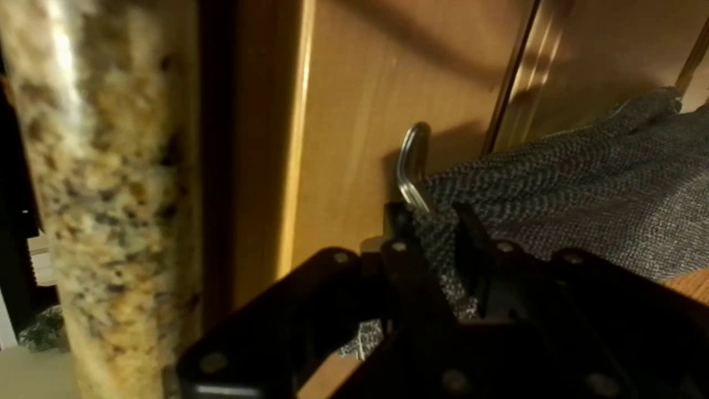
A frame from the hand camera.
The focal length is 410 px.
- Would pixel (58, 195) be more than 40 mm from the camera in this shot?
- yes
- Need depth of the curved metal handle at (411, 161) from the camera. Give it in mm. Roughly is fine.
- approx. 169 mm
- Tell me the distance between the camera and pixel (445, 376). Give it in mm. Roughly is fine.
- approx. 70 mm
- How far away does pixel (411, 210) sit from the point where this was shot? Give it in mm. Roughly is fine.
- approx. 160 mm
- Tell me: pixel (286, 152) or pixel (585, 101), which is nearer the camera?
- pixel (286, 152)
